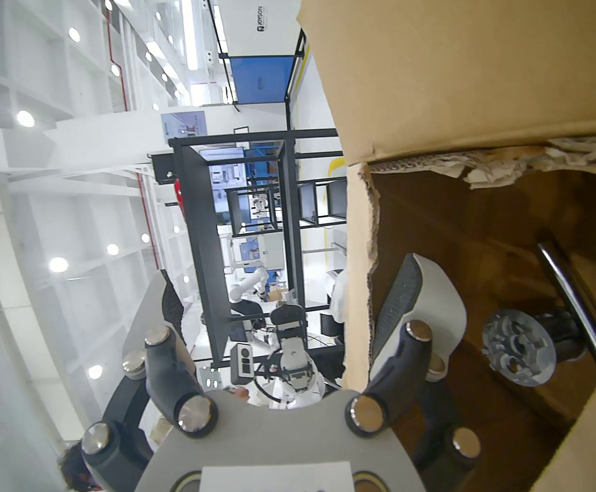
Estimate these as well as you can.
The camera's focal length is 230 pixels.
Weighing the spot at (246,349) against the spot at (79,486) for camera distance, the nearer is the spot at (246,349).
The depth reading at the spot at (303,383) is 15.2in.
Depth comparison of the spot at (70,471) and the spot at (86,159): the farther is the spot at (86,159).
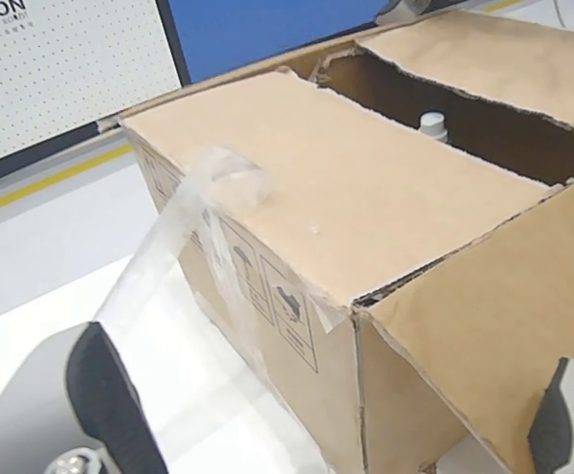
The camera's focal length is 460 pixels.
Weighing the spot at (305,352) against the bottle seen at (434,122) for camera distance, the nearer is the spot at (305,352).
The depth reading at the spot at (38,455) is 3.0in.
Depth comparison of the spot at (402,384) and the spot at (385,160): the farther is the spot at (385,160).
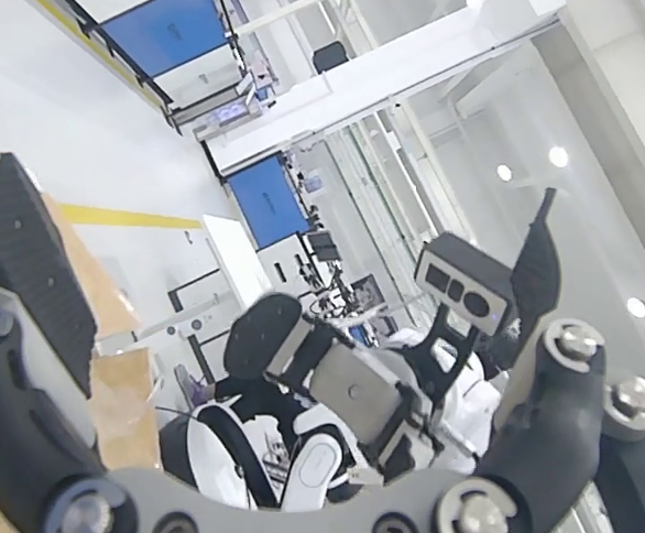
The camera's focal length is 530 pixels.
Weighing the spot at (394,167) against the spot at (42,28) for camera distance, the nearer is the spot at (42,28).
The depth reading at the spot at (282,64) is 332.8in.
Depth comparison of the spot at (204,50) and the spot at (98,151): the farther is the spot at (204,50).
